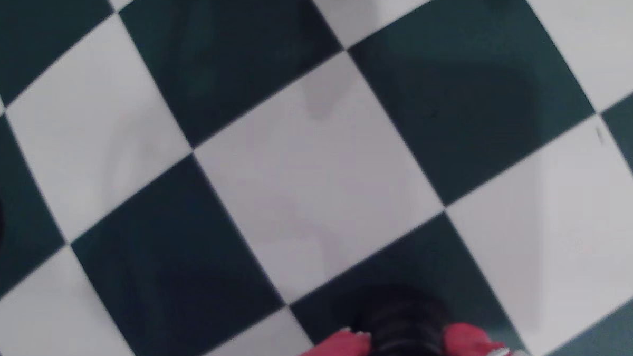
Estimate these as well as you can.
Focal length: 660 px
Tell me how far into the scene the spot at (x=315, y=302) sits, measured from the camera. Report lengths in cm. About 12.9 centimeters.
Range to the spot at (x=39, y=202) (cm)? About 13.7 centimeters.
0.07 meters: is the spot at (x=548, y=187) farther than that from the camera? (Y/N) Y.
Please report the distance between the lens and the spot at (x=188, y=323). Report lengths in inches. About 5.2 inches.
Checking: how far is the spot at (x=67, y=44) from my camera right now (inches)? About 5.3 inches.
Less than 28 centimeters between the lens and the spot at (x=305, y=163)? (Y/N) Y.
